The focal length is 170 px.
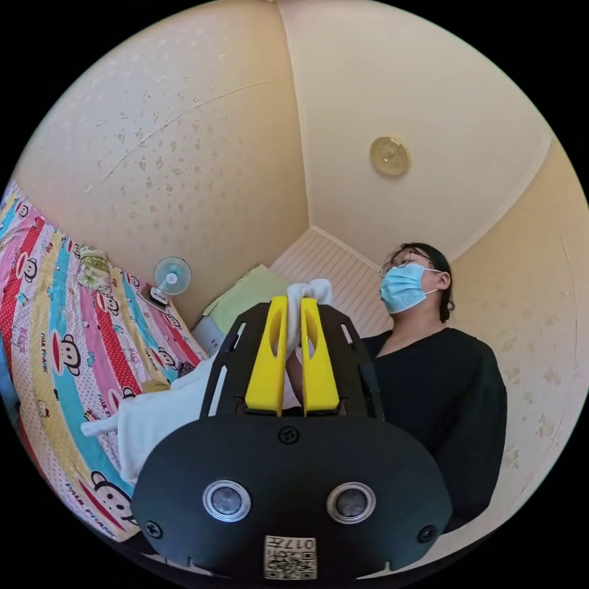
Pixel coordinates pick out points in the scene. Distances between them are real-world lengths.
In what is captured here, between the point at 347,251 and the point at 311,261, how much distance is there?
2.248 feet

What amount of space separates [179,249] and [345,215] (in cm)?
221.6

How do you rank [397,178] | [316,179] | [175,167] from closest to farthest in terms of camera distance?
[175,167], [397,178], [316,179]

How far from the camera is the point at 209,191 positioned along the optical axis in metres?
1.352

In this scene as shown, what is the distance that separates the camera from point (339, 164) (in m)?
1.616

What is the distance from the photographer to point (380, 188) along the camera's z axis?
1.547 metres

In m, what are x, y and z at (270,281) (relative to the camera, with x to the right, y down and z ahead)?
(-0.401, -0.295, 2.592)

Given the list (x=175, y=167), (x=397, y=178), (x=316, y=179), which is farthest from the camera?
(x=316, y=179)

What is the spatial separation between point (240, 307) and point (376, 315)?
2.093 m

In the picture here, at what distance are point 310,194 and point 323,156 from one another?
736mm

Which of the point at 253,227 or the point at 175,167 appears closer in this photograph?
the point at 175,167

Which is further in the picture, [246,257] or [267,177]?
[246,257]

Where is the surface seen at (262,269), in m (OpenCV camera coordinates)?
(-0.545, -0.512, 2.674)

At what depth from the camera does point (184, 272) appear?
1405 millimetres

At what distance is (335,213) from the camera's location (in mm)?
2397

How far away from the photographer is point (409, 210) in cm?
152.6

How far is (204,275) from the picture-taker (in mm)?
2013

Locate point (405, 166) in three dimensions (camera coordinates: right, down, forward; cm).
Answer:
(99.4, -123.2, 109.7)

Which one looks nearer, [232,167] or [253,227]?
[232,167]

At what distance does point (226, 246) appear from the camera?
78.28 inches

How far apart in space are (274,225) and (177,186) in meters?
1.503

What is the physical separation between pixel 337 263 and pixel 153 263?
2.635 m

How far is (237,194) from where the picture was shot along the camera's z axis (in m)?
1.605
